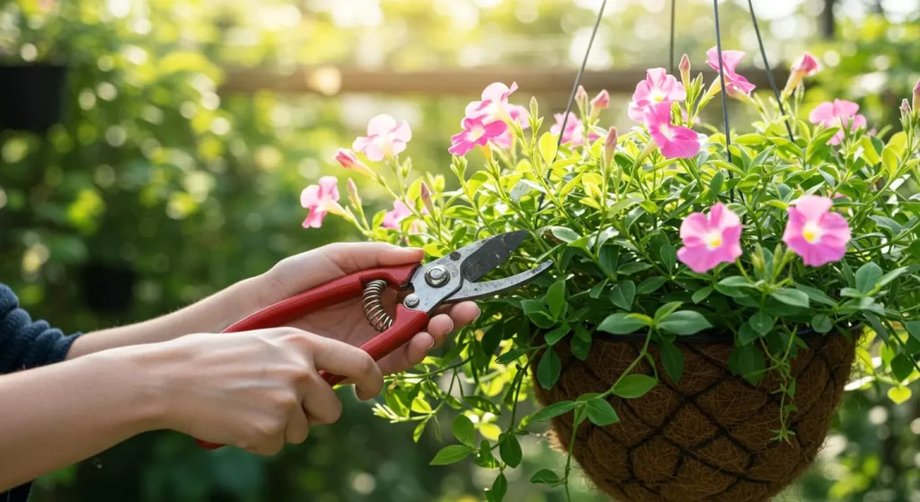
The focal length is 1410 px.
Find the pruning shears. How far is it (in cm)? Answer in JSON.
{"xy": [413, 307], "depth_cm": 82.0}
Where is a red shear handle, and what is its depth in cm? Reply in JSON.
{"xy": [332, 298], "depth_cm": 84.7}
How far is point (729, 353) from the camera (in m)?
0.762
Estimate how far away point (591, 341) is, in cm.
78.3
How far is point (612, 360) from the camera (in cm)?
77.6
